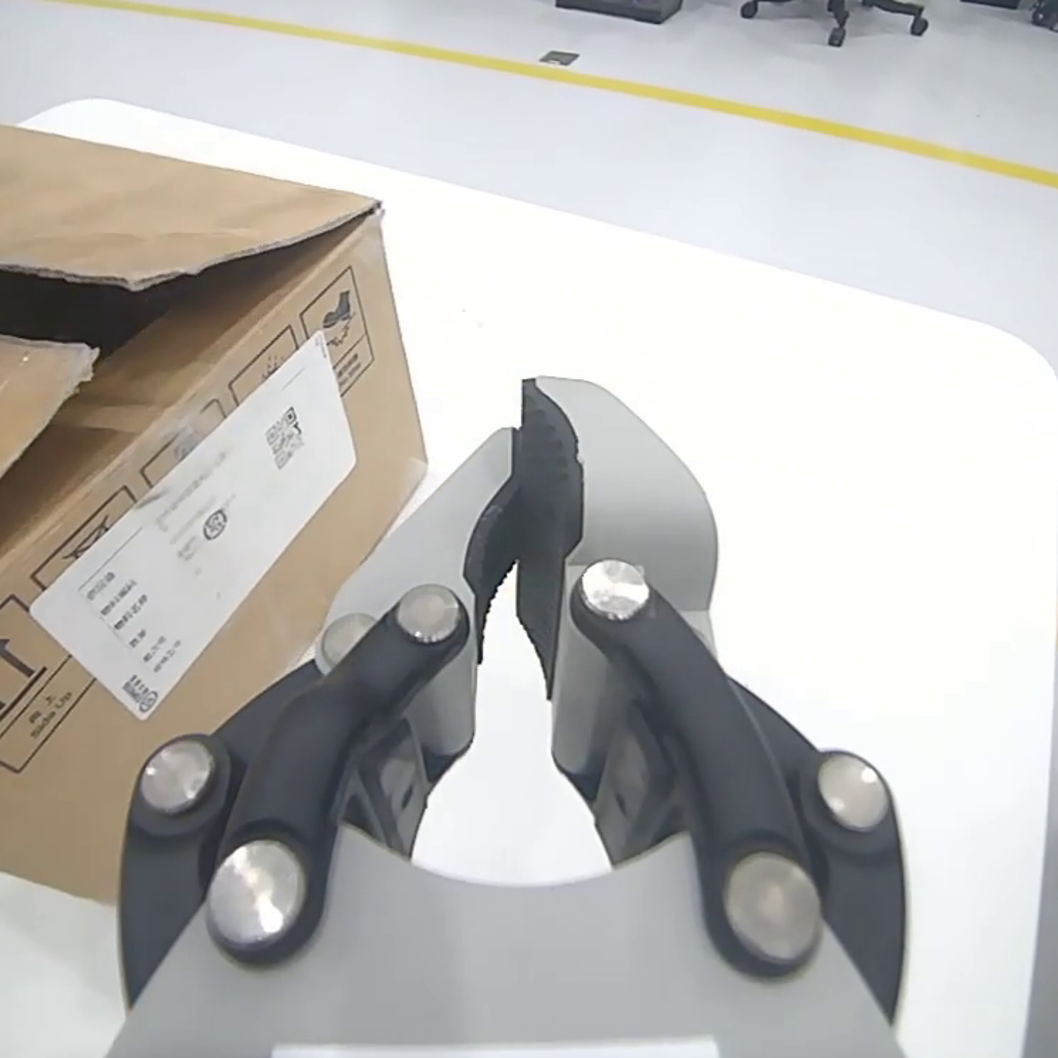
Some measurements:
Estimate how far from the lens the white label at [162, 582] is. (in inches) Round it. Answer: 8
